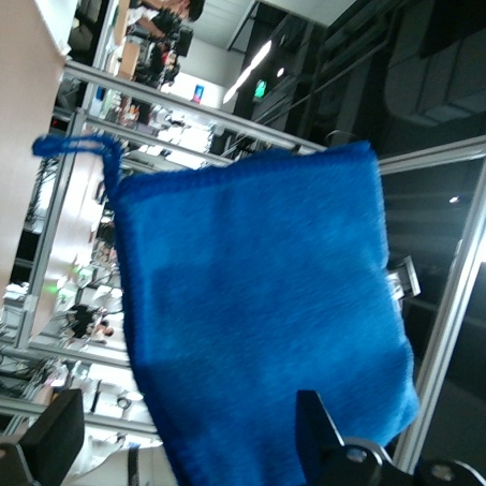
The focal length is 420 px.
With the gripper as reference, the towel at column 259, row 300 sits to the right.
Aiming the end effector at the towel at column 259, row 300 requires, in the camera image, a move up.
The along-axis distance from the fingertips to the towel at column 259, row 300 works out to 1.9 cm.
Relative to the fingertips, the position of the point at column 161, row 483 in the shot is lower.
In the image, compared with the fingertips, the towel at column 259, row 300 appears higher.
